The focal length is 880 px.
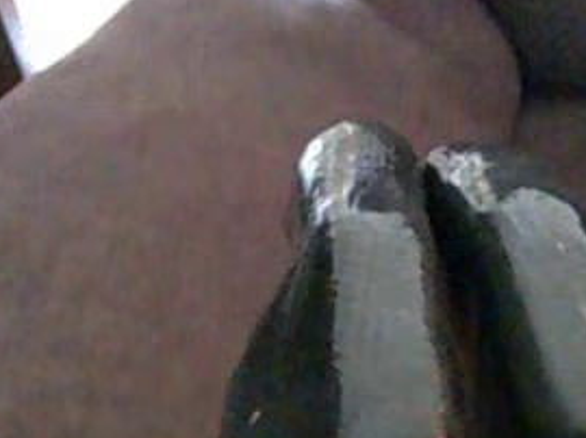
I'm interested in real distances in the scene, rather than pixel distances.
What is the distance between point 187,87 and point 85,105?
0.174 ft

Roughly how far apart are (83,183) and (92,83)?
8.4cm

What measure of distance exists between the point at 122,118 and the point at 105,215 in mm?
68

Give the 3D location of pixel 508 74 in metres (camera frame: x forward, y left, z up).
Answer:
(0.626, -0.157, 0.106)

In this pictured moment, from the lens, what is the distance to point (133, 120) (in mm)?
440

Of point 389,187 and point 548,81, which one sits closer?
point 389,187

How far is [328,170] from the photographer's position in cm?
8.4

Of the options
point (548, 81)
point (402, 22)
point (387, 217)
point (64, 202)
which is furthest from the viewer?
point (548, 81)

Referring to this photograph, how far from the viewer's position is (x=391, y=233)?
70 millimetres

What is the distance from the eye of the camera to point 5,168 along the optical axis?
416 millimetres

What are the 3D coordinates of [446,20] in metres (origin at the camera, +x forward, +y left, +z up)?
(0.590, -0.105, 0.137)

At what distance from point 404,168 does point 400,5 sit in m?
0.51

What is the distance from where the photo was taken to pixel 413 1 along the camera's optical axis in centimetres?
58.3

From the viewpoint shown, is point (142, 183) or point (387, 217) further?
point (142, 183)

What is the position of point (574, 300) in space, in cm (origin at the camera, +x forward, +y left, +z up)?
(6.5, -2.1, -0.6)

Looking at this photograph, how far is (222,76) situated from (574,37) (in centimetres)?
28.3

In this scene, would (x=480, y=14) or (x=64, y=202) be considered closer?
(x=64, y=202)

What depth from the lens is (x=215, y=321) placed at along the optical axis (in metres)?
0.37

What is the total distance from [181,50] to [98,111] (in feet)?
0.23

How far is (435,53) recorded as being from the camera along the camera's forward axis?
565mm

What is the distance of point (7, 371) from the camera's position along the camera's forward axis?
339 mm

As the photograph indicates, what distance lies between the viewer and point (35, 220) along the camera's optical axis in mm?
389

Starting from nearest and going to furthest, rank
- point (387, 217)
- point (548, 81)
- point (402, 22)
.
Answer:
point (387, 217) → point (402, 22) → point (548, 81)
